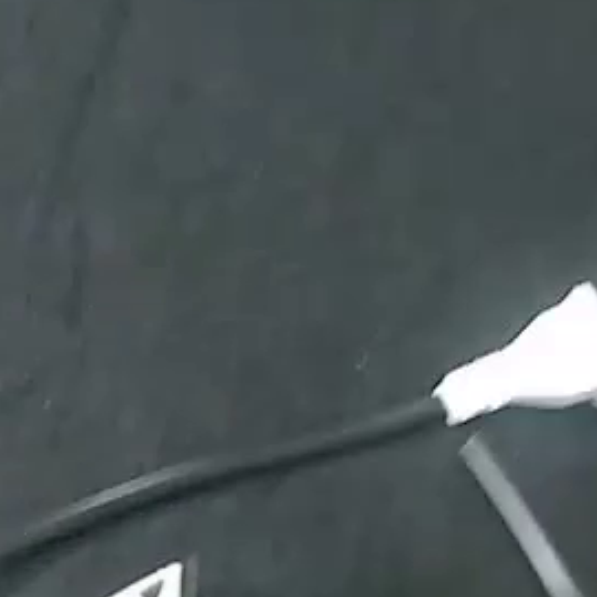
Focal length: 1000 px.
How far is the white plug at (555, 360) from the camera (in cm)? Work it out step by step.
Actual size ≈ 2.2 cm
Opposite edges: (530, 323), (583, 402)
Size in the image = √((583 − 530)² + (402 − 323)²) = 95 px
Depth = focal length × actual size / size in the image = 1000 × 2.2 / 95 = 23.2 cm
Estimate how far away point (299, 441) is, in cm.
21.7
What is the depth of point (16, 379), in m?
0.22
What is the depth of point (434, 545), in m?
0.21
